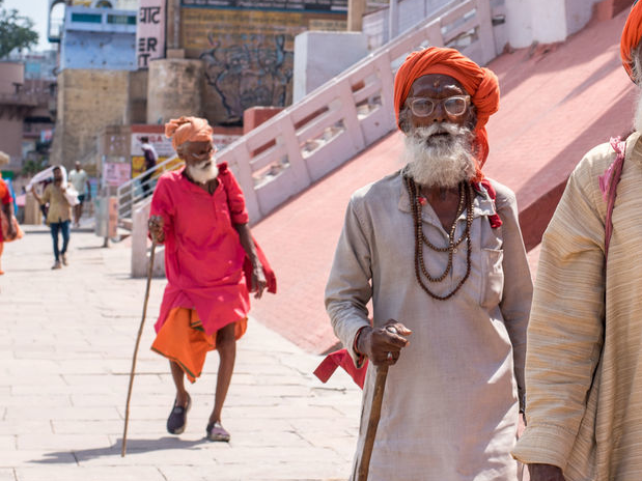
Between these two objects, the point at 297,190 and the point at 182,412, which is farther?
the point at 297,190

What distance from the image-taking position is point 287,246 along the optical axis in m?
15.8

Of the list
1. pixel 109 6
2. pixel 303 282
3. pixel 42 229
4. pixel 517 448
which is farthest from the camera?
pixel 109 6

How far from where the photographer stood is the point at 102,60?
5825 centimetres

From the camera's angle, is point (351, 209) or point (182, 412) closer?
point (351, 209)

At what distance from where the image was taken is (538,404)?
2778mm

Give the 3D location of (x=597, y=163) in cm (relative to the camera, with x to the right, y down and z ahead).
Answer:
(62, -17, 292)

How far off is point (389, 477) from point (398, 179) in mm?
903

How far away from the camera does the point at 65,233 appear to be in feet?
67.9

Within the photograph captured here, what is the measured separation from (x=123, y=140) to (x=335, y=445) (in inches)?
1465

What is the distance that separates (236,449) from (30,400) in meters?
2.07

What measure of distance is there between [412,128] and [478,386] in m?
0.81

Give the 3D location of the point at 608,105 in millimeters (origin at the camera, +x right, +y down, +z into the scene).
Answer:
(2813, -1328, 12743)

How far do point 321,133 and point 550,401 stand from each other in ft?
56.2

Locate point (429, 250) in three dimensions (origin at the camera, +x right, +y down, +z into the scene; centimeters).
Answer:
(32, 3, 385)

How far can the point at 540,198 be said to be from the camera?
10767 millimetres

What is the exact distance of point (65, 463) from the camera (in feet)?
22.5

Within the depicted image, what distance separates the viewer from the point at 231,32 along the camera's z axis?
44501 millimetres

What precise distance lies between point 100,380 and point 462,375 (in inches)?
245

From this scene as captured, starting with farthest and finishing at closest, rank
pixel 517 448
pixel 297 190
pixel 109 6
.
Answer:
pixel 109 6
pixel 297 190
pixel 517 448

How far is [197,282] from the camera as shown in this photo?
7.37 metres

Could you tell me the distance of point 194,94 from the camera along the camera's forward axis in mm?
44214

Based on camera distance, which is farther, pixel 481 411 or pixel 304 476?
pixel 304 476
